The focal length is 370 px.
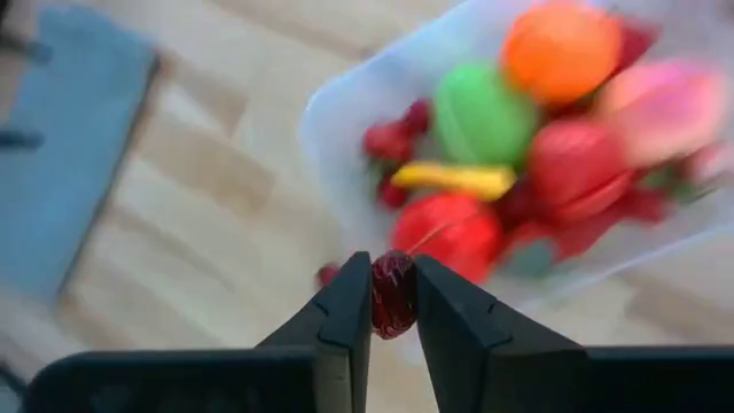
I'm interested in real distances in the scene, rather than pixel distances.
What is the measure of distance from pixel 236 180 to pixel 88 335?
0.633ft

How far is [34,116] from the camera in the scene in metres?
0.340

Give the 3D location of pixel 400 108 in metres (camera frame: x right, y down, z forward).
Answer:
(0.024, -0.065, 0.252)

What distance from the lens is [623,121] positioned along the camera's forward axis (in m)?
0.177

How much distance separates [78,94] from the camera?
326mm

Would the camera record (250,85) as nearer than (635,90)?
No

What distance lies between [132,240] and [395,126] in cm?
23.7

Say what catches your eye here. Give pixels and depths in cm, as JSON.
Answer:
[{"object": "tupperware", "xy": [345, 115], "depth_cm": 26.2}, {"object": "small dark-red berry", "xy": [392, 294], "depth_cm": 9.8}, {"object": "orange ball", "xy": [559, 48], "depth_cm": 17.6}]

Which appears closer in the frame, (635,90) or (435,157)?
(635,90)

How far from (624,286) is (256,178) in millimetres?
249

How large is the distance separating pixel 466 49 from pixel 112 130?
0.952 feet

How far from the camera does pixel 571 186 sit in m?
0.175

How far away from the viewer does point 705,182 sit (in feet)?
0.642

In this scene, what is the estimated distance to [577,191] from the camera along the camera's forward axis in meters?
0.175

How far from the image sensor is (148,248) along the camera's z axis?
0.302 m

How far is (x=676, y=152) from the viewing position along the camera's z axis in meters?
0.177

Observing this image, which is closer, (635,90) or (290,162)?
(635,90)

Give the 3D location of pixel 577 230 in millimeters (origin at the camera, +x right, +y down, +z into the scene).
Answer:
(106, 12, 185)
